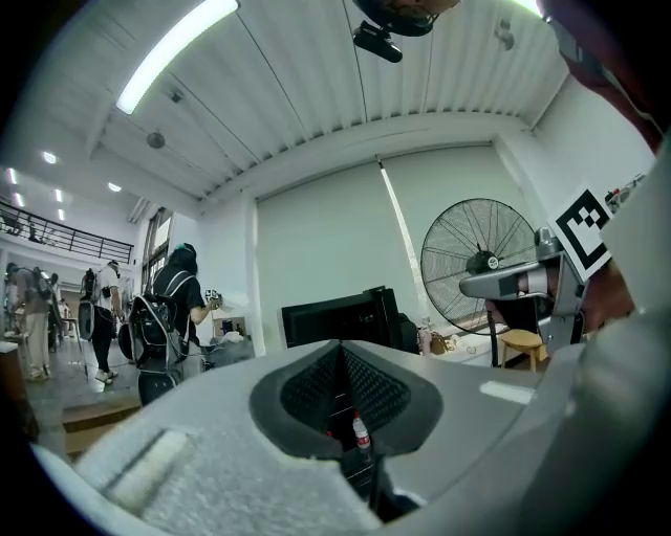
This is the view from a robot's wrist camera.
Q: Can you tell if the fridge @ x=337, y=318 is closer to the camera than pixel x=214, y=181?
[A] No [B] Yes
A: B
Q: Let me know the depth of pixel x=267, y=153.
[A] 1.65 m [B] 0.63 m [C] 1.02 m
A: A
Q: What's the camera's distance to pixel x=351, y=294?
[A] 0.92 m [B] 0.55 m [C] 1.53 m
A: C
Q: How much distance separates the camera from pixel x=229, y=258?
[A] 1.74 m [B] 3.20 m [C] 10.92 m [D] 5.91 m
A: A
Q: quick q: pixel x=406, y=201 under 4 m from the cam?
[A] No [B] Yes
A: B
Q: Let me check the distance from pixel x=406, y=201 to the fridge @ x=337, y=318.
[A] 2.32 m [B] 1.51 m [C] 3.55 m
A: B
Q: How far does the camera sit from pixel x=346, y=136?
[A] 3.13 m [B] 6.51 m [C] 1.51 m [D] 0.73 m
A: C
